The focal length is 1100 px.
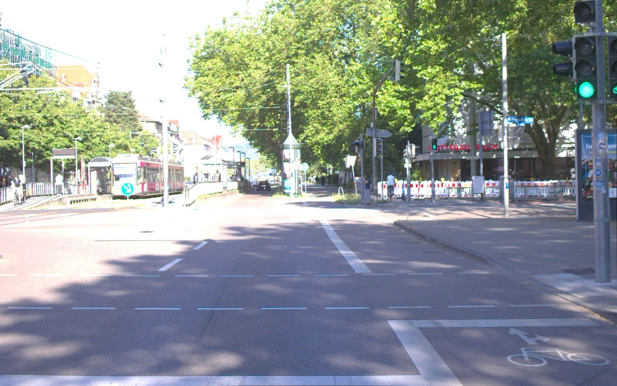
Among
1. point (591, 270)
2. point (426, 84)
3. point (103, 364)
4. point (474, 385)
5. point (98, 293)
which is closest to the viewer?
point (474, 385)

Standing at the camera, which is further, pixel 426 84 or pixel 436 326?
pixel 426 84

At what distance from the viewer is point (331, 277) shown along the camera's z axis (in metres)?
16.4

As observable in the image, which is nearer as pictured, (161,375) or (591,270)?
(161,375)

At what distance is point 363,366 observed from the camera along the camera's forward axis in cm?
896

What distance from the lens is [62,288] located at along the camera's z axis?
14683mm

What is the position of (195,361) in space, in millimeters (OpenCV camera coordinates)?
(-933, 1435, 9259)

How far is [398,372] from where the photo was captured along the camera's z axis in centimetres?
865

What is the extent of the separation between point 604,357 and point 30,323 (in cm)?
564

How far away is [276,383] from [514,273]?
9082 mm

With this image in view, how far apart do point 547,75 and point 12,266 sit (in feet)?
159

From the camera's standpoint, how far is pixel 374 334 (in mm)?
10647

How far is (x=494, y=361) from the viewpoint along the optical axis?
30.2 feet

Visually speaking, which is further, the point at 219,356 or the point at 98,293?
the point at 98,293

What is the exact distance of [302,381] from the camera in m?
8.32

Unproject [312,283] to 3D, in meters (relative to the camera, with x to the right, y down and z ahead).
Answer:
(0.08, 1.32, 15.51)

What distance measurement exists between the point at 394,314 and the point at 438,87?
57042 millimetres

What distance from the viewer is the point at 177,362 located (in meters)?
9.14

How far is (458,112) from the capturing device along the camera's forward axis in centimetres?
7832

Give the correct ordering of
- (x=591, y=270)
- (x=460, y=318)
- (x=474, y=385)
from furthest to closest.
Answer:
(x=591, y=270) > (x=460, y=318) > (x=474, y=385)

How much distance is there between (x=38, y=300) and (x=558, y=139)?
64272 mm

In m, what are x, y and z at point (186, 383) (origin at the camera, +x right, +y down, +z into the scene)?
(-0.89, 1.44, 8.22)

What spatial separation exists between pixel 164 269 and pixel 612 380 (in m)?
10.6
